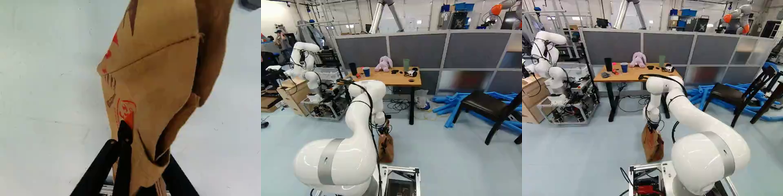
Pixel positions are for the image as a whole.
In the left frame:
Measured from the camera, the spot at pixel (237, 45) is 31.8 centimetres away.
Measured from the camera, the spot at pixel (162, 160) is 9.9 centimetres away.
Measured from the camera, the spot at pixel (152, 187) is 8.2 centimetres away.
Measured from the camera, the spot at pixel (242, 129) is 41.6 centimetres away.
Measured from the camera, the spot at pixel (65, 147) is 45.6 centimetres away.
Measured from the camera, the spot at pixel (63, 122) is 41.8 centimetres away.
